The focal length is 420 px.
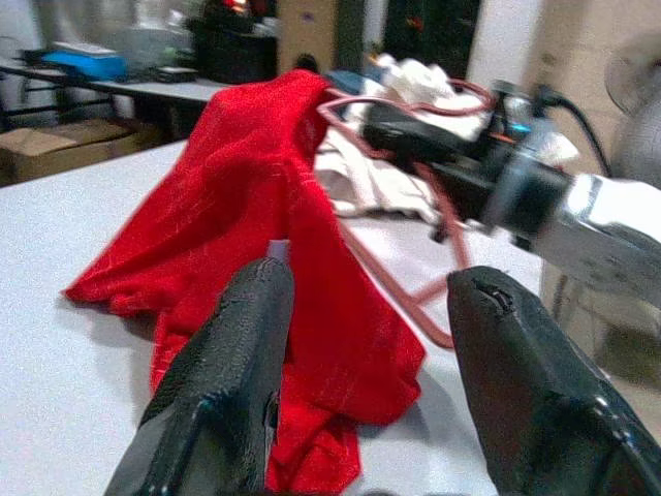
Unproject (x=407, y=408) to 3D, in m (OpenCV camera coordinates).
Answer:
(0.048, 0.101, 0.268)

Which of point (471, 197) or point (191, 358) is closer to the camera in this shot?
point (191, 358)

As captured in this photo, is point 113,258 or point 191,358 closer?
point 191,358

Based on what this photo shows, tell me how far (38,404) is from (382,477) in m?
0.22

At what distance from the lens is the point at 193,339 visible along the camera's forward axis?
0.224 ft

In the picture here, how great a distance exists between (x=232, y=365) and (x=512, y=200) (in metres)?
0.23

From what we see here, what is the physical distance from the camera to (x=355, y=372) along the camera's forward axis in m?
0.25

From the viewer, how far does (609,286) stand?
0.25 m

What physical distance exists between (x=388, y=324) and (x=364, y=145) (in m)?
0.13

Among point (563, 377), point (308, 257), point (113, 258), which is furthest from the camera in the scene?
point (113, 258)

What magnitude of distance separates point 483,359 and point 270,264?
1.85 inches

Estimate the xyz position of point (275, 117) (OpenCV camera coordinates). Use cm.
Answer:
(-4.3, -10.0, 31.2)

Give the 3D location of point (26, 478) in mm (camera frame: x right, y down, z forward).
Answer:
(-162, 121, 222)

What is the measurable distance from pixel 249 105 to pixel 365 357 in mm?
223

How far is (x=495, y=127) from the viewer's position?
263 mm

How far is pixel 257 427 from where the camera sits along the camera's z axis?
2.62 inches

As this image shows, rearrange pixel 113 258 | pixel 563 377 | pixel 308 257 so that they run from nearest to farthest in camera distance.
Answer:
pixel 563 377 < pixel 308 257 < pixel 113 258

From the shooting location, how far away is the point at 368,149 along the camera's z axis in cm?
29.8

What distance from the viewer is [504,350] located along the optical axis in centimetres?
7.1

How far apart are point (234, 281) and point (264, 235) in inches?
7.78

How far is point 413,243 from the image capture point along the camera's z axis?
50.6 cm

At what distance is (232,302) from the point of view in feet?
0.25
